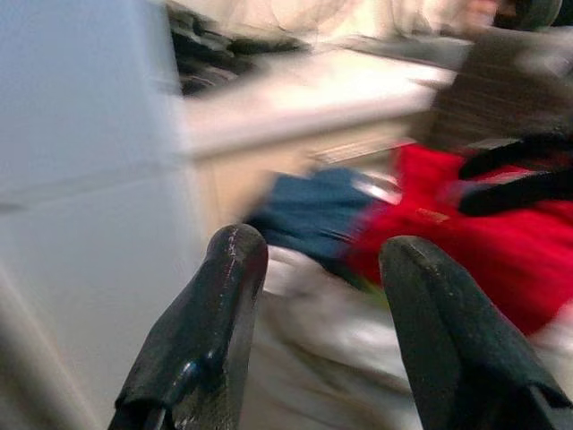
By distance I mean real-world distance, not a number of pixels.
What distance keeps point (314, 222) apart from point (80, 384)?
0.27m

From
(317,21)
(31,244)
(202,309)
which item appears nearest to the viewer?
(202,309)

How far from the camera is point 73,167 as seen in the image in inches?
8.84

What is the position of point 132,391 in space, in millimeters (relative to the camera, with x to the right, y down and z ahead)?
(-25, 28, 57)

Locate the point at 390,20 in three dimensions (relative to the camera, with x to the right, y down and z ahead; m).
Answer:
(0.305, -0.587, 1.094)

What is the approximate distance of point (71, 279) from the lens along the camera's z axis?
26.2cm

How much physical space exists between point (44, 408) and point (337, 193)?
14.40 inches

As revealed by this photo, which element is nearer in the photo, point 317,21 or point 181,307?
point 181,307

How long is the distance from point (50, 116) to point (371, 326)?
262 mm

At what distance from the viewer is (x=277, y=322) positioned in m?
0.34

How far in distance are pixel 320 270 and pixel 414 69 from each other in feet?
2.20

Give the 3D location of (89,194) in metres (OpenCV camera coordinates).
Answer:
(-0.131, -0.013, 0.239)

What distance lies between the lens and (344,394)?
12.22 inches

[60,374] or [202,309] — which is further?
[60,374]

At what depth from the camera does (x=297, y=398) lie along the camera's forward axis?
344mm

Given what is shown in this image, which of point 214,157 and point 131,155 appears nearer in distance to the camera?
point 131,155

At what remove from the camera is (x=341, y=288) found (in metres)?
0.31

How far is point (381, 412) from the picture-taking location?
297 millimetres

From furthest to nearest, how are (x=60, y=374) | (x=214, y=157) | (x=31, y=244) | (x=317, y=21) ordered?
1. (x=317, y=21)
2. (x=214, y=157)
3. (x=60, y=374)
4. (x=31, y=244)

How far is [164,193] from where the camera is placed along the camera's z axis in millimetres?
268

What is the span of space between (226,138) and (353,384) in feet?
1.22

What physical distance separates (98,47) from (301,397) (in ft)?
1.05

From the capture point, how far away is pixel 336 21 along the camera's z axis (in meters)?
1.03
